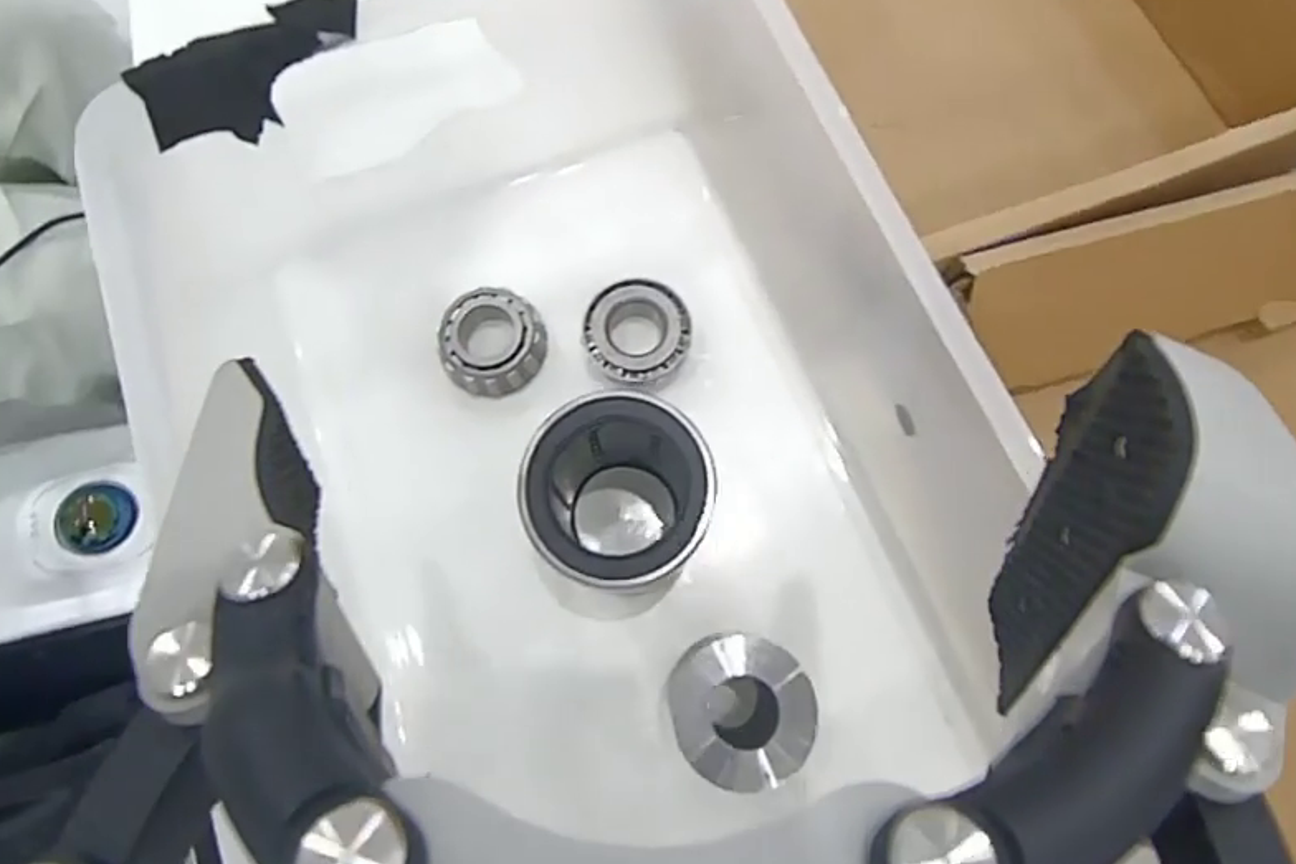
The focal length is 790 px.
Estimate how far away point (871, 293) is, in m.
0.22
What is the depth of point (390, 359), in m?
0.28
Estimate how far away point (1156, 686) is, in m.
0.07
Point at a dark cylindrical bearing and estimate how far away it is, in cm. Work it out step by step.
Pixel: (491, 339)
Opposite edges: (438, 342), (547, 342)
Size in pixels = 547 − 438 = 109 px
Real size ≈ 3.7 cm
Depth = focal length × real size ÷ size in pixels = 790 × 3.7 ÷ 109 = 26.8 cm
